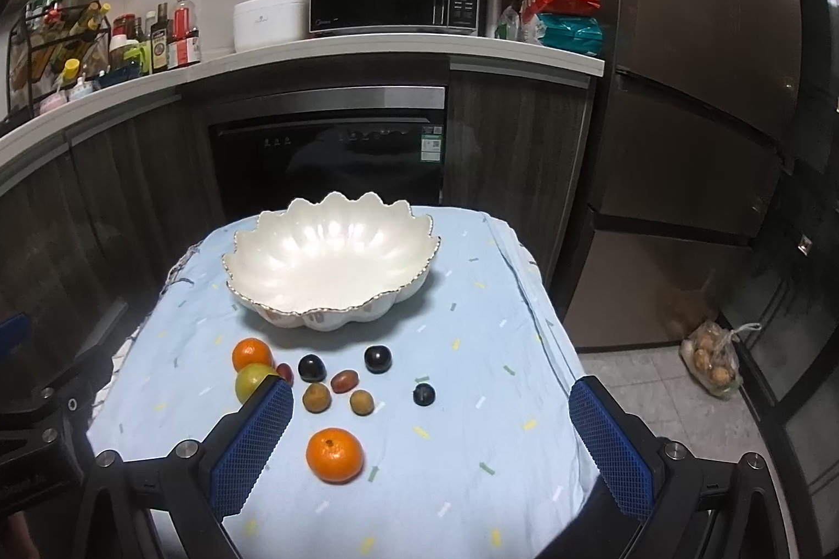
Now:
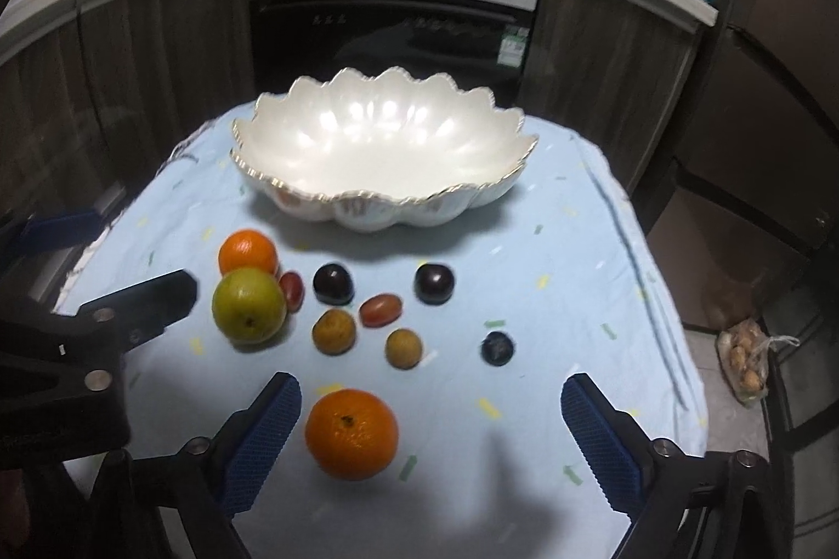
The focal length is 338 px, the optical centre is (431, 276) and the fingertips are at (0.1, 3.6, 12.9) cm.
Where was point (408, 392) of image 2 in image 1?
[368, 428]
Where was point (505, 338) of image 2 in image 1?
[428, 387]
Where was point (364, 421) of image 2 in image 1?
[340, 441]
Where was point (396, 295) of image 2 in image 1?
[353, 370]
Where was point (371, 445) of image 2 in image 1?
[345, 456]
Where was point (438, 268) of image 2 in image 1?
[378, 348]
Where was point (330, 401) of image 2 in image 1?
[318, 434]
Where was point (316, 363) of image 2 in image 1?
[308, 418]
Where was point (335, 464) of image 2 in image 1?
[325, 472]
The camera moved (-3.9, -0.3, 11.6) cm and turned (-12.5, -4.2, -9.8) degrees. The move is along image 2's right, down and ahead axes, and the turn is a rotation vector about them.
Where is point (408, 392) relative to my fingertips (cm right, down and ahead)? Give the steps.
Same point in image 1: (368, 428)
Lens distortion: too large to triangulate
Estimated depth ≈ 18.7 cm
Right of the camera ≈ -1.3 cm
Down from the camera ≈ 6.7 cm
Offset = (right, down, depth) - fingertips = (-1.3, 6.7, 18.7) - (0.1, 3.6, 12.9) = (-1.4, 3.1, 5.8) cm
Between the fingers? no
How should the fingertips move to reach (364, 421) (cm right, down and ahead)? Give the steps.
Same point in image 1: (340, 441)
Lens distortion: too large to triangulate
Estimated depth ≈ 14.0 cm
Right of the camera ≈ -3.0 cm
Down from the camera ≈ 6.5 cm
Offset = (right, down, depth) - fingertips = (-3.0, 6.5, 14.0) - (0.1, 3.6, 12.9) = (-3.1, 2.9, 1.1) cm
Between the fingers? no
